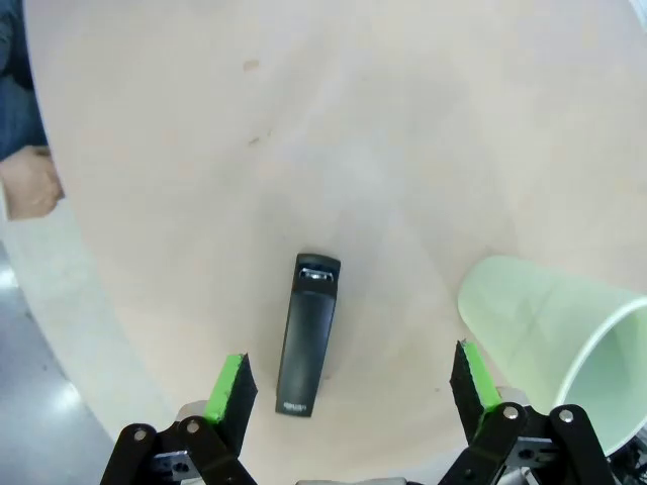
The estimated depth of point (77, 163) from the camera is 0.248 m.
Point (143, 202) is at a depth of 0.257 m.
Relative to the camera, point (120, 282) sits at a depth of 0.269 m.
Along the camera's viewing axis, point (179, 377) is 0.286 m out.
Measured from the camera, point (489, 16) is 0.233 m away.
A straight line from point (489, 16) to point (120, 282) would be 0.376 m long.
